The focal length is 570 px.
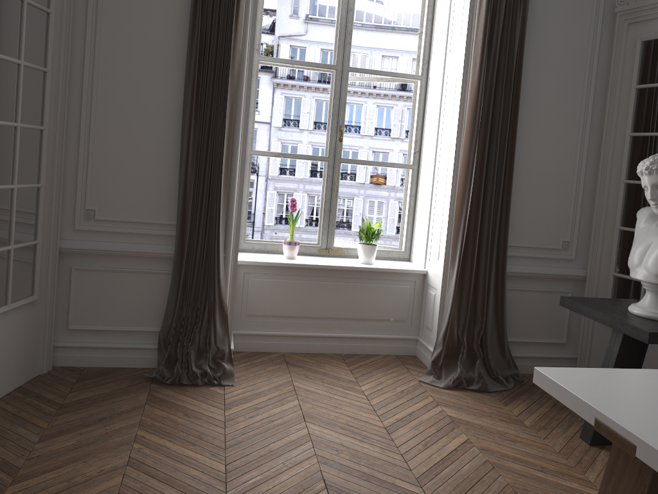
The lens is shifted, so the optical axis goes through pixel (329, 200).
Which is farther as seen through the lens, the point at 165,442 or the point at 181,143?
the point at 181,143

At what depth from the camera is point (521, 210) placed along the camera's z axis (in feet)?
13.8

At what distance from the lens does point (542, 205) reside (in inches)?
167

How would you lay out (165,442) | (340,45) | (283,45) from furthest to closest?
(283,45)
(340,45)
(165,442)

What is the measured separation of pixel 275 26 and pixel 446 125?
3.74 m

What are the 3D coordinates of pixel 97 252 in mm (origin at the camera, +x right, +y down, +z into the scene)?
(-1480, 330, 3638)

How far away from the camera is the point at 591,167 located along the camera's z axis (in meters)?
4.29

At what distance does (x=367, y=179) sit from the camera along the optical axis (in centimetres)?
757

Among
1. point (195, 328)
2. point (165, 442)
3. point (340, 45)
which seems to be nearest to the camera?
point (165, 442)

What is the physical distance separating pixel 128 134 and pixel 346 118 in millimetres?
4183

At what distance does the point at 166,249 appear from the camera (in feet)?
12.2

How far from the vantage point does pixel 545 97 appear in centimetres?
418

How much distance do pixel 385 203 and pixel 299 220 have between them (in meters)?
1.16

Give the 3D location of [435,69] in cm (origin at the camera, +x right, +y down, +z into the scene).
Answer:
(85, -105, 455)

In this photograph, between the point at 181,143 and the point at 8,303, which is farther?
the point at 181,143

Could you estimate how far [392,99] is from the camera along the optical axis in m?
7.51

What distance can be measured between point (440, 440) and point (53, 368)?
95.3 inches

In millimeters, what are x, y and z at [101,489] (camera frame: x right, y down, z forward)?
(-955, 1208, 2382)

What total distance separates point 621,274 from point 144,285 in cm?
329

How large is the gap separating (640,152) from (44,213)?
155 inches

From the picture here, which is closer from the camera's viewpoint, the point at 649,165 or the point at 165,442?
the point at 165,442

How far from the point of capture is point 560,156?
13.9 ft

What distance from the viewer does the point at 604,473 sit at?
71.9 inches
